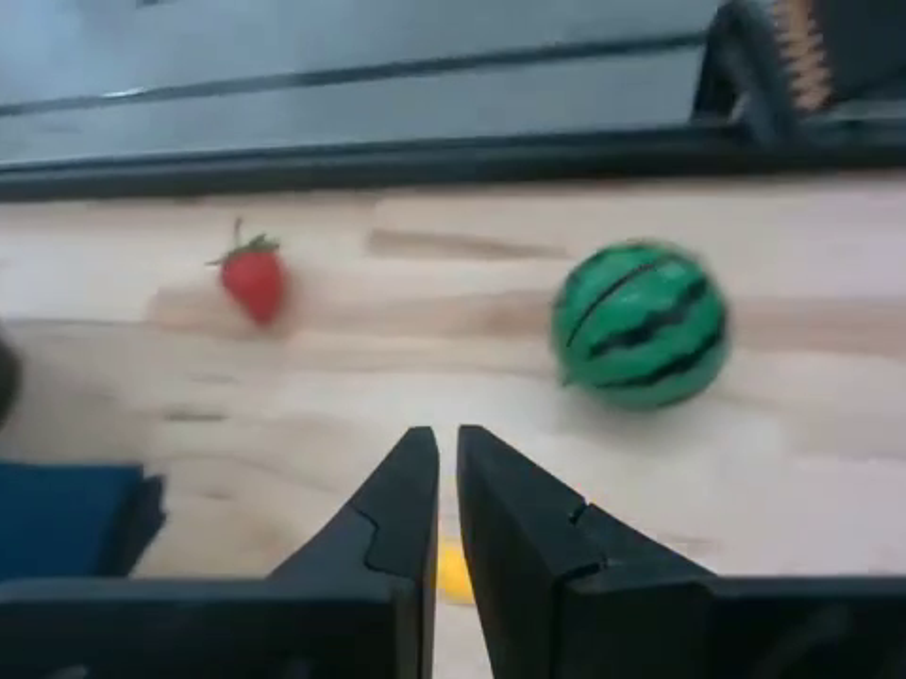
From the image, the width of the striped green round toy at (640, 323) is estimated at 6cm.
In this image, the depth of the red strawberry at (253, 280) is roughly 30cm.
